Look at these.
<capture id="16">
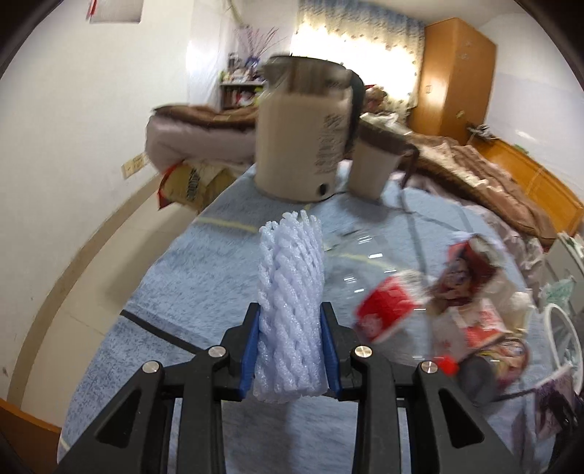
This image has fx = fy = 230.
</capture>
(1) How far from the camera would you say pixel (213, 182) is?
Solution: 572 mm
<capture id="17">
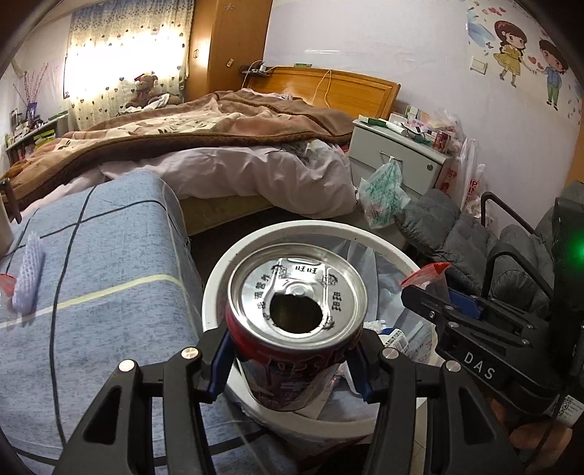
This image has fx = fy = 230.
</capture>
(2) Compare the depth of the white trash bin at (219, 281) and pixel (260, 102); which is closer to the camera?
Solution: The white trash bin at (219, 281)
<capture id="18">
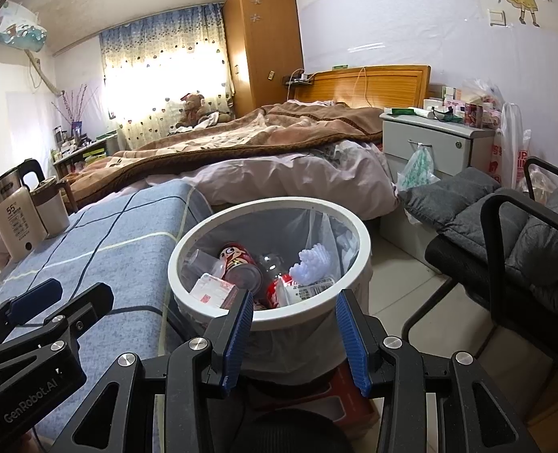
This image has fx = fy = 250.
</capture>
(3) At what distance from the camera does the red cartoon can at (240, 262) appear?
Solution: 300 mm
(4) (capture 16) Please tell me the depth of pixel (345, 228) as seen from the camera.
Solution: 283 mm
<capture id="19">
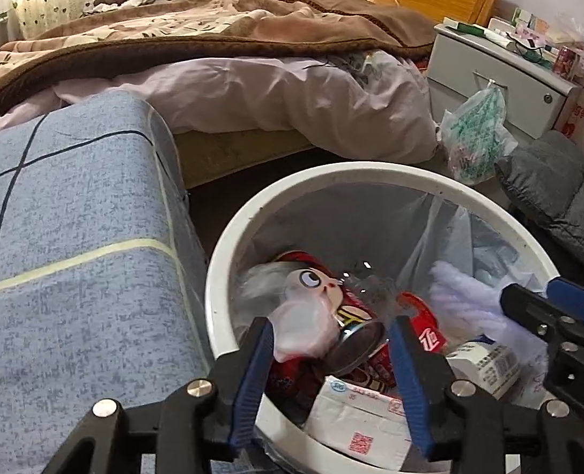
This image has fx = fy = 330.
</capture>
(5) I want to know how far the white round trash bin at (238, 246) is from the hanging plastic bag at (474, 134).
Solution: 724 mm
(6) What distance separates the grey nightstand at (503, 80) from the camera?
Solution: 599 mm
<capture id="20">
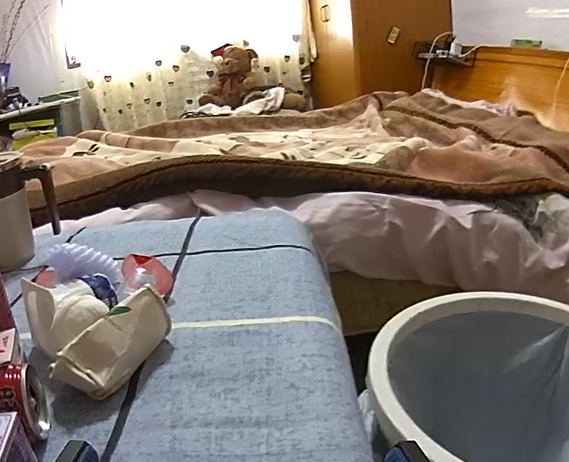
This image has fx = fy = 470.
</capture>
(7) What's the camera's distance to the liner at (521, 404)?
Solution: 365 mm
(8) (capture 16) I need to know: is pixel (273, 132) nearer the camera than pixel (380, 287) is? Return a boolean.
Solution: False
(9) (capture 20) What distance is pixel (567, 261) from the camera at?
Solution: 825 mm
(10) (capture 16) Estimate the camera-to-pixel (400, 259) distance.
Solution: 252 mm
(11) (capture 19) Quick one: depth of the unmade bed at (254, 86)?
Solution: 563 mm
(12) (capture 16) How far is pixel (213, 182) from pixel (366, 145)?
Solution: 421 mm
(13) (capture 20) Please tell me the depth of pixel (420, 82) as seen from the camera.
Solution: 2234 mm
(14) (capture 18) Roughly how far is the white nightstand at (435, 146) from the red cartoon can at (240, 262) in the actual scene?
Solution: 739 mm
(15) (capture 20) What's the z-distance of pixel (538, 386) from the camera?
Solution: 362 mm
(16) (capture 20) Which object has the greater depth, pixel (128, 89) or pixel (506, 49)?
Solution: Pixel (128, 89)
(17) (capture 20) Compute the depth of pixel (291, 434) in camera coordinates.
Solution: 244 mm
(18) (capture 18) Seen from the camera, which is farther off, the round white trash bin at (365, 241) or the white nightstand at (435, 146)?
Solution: The white nightstand
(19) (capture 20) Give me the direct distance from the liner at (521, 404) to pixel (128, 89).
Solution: 2787 mm
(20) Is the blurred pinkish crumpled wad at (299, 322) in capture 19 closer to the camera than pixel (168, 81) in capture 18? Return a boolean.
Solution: True
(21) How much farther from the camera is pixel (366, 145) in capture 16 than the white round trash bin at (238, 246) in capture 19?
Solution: 115 mm
